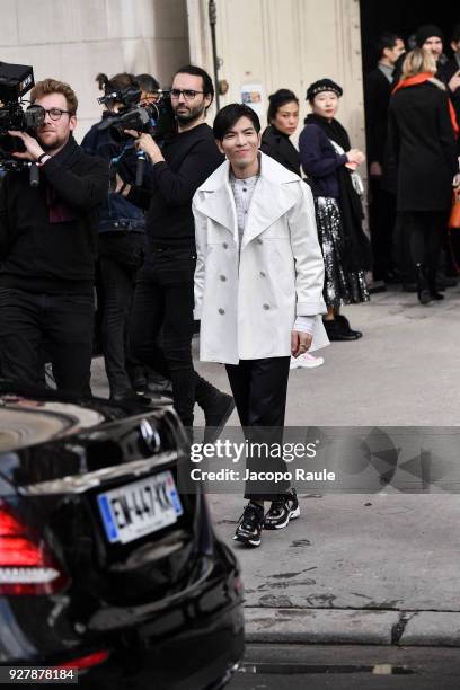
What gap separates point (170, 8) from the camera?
39.5ft

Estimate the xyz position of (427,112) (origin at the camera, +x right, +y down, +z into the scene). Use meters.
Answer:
(1.67, -1.96, 12.51)

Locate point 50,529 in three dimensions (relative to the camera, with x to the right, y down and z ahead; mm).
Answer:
(-432, 443, 3568)

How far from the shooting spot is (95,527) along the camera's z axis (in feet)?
12.1

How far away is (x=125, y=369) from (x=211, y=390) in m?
1.94

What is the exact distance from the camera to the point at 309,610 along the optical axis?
5578 mm

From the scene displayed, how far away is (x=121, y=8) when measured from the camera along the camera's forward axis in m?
11.7

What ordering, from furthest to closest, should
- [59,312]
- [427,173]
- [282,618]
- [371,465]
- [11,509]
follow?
[427,173] > [371,465] > [59,312] > [282,618] > [11,509]

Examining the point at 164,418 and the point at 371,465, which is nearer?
the point at 164,418

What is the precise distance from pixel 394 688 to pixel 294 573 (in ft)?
4.15

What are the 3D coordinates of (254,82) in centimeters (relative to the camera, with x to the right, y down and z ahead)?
(20, -217, 1227)

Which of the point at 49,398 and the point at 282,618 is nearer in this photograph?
the point at 49,398

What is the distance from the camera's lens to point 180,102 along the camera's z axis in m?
7.78

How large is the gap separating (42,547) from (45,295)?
3.15 meters

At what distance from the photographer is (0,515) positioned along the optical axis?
3.52 meters

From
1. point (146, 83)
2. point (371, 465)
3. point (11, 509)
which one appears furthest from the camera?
point (146, 83)

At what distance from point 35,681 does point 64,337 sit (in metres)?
3.23

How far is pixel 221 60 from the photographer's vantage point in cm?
1201

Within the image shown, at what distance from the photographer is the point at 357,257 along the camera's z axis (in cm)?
1125

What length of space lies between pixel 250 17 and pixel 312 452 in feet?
17.9

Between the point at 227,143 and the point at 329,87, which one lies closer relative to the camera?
the point at 227,143

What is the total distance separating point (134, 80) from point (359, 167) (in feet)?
14.5

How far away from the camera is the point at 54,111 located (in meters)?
6.68
